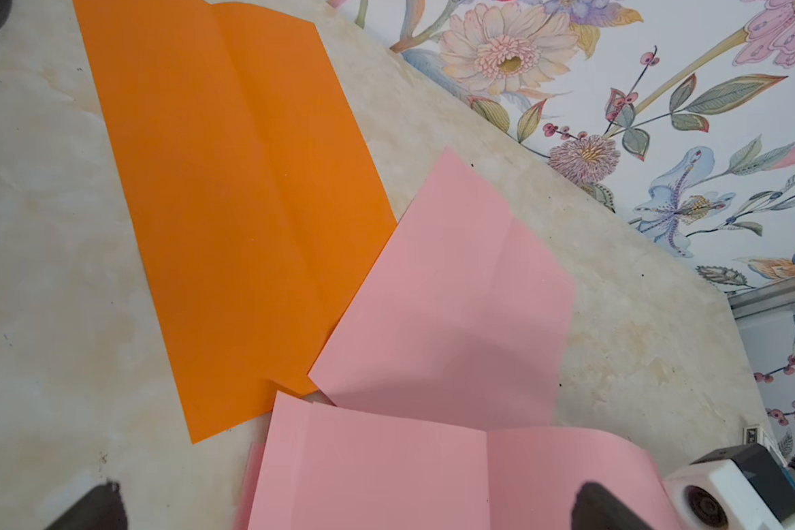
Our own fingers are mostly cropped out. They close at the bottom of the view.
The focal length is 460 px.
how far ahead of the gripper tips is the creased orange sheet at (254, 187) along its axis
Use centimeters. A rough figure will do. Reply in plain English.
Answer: Roughly 25 centimeters ahead of the tips.
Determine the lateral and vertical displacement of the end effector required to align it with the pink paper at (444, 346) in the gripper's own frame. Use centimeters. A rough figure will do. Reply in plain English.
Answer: Shift 8 centimeters right and 14 centimeters down.
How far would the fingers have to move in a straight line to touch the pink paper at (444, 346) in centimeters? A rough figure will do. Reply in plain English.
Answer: Distance is 28 centimeters.
